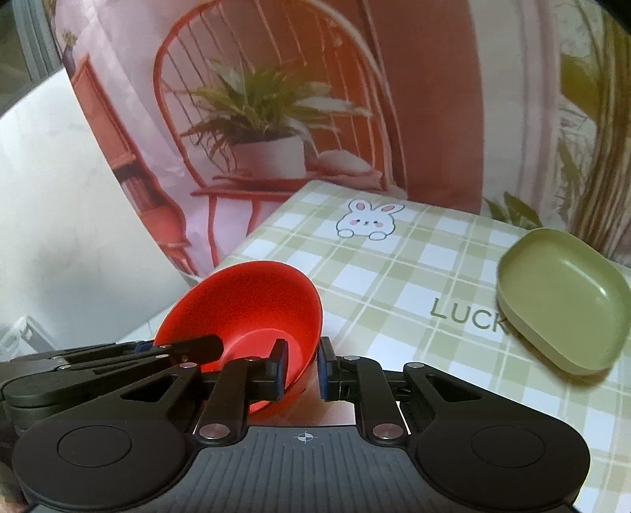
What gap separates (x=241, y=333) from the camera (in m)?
0.21

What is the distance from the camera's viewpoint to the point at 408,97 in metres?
0.28

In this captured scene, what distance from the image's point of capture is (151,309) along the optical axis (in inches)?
42.31

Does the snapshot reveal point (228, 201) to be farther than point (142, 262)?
No

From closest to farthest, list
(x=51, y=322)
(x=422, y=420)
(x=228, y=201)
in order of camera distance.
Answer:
(x=422, y=420), (x=228, y=201), (x=51, y=322)

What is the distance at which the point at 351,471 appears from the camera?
45 mm

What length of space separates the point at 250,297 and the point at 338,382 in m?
0.12

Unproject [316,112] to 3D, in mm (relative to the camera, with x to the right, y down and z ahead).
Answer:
(20, -222, 357)

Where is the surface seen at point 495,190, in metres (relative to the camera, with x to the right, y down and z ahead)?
(0.252, -0.111, 0.312)

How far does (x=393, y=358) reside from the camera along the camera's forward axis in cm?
21.8

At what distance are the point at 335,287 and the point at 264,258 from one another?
102 mm

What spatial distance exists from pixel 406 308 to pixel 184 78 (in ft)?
1.53

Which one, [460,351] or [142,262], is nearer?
[460,351]

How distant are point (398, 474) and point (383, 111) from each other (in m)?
0.37

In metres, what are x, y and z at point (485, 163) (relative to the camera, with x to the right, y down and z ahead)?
(0.226, -0.139, 0.293)

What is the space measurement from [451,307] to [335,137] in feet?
0.92

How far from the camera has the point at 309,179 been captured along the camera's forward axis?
1.565 ft

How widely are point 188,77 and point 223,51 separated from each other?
0.297 ft

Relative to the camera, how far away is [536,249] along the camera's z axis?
226 millimetres

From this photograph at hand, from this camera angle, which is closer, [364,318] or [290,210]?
[364,318]

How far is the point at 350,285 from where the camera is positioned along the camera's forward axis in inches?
11.20

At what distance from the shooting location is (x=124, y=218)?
844mm

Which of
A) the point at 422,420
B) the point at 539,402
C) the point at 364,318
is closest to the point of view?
the point at 422,420
